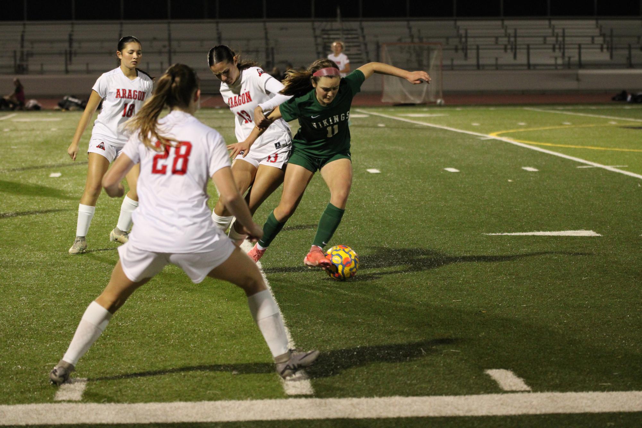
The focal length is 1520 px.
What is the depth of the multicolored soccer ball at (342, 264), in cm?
1184.4
